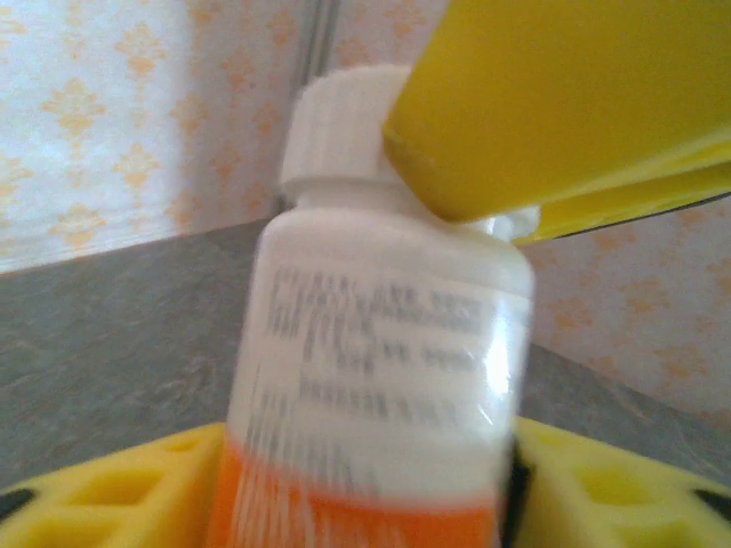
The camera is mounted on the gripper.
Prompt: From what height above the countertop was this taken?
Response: It's 262 mm up.

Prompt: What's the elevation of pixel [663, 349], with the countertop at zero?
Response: Its height is 42 mm.

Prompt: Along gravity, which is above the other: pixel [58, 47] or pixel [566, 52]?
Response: Pixel [566, 52] is higher.

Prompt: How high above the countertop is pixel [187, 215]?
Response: Its height is 24 mm.

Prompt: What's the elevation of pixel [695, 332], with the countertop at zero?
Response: Its height is 78 mm.

